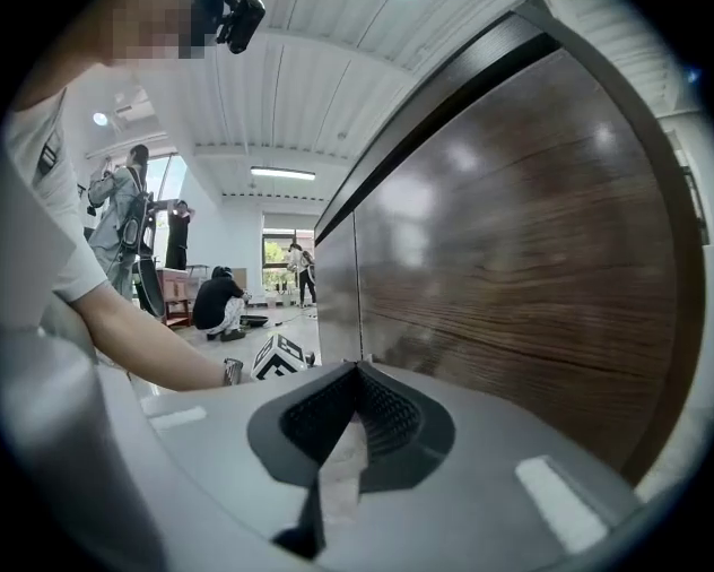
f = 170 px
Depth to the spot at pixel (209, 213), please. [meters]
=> about 3.311 meters
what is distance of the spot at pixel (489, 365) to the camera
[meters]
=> about 0.112 meters
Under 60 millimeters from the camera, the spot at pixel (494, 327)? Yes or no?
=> no
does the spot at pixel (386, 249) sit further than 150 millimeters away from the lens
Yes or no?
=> yes
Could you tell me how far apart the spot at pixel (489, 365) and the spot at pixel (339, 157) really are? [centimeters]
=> about 362.6 centimeters
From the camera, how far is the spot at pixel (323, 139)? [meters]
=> about 2.245 meters
